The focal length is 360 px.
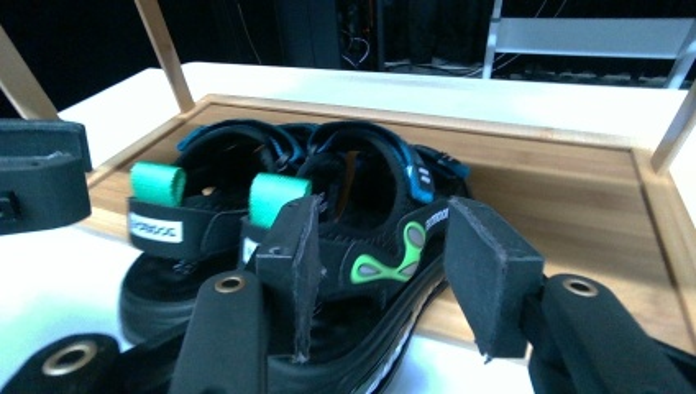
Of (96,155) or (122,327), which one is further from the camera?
(96,155)

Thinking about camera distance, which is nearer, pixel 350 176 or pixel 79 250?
pixel 350 176

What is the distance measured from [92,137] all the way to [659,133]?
0.568 meters

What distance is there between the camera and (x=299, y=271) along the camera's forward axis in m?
0.070

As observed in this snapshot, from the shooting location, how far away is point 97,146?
0.383 m

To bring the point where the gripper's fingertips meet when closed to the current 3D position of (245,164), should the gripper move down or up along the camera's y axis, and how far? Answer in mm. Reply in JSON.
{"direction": "up", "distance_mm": 25}

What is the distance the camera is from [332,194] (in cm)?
17.8

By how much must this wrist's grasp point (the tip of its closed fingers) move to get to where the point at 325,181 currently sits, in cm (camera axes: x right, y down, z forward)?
(-2.0, -1.4, 6.5)

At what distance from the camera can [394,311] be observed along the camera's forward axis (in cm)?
14.7

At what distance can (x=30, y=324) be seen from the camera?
21.8 cm

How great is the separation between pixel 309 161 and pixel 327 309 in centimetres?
7.1

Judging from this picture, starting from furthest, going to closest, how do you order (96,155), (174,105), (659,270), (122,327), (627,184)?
1. (174,105)
2. (96,155)
3. (627,184)
4. (659,270)
5. (122,327)

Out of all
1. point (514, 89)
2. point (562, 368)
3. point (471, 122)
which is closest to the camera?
point (562, 368)

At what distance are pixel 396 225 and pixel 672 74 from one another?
1.960 meters

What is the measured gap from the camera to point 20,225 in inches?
4.57

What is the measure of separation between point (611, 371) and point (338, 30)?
160.2 cm

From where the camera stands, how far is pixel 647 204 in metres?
0.238

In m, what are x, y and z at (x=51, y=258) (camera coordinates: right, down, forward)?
(-0.217, 0.045, 0.260)

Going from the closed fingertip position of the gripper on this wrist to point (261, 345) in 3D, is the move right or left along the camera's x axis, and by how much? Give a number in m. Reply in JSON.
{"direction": "left", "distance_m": 0.022}

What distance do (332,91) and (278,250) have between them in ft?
1.329

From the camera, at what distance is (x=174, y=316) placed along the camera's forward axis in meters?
0.154

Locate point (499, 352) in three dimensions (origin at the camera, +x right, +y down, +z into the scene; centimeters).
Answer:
(3.1, 3.2, 7.3)

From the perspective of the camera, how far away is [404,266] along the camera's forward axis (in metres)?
0.147

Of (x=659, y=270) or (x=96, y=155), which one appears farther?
(x=96, y=155)

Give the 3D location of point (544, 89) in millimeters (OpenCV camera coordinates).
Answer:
(223, -122, 403)

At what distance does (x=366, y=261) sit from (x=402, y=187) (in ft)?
0.129

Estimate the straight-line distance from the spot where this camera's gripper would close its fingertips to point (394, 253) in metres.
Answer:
0.037
